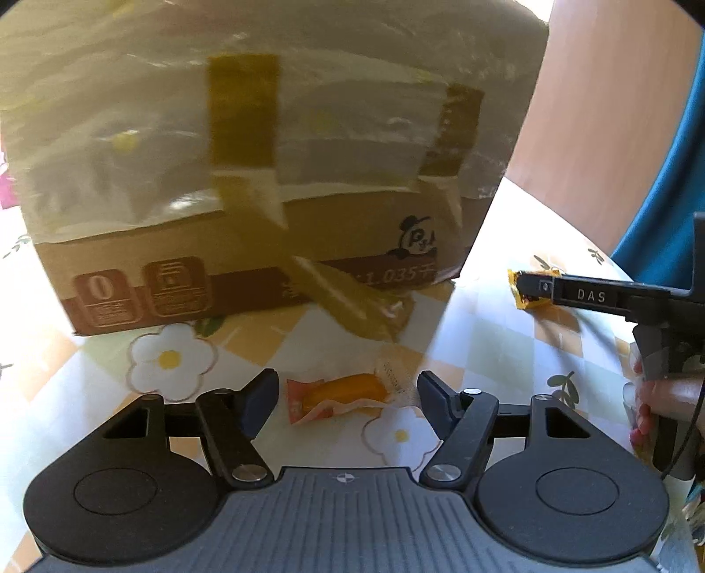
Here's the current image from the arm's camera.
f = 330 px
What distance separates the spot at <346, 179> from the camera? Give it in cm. 15.2 cm
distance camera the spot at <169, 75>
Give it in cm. 8.7 cm
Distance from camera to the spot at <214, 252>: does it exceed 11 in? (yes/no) no
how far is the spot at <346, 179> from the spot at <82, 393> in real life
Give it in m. 0.186 m
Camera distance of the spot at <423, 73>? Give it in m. 0.123 m
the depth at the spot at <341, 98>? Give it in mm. 121 mm
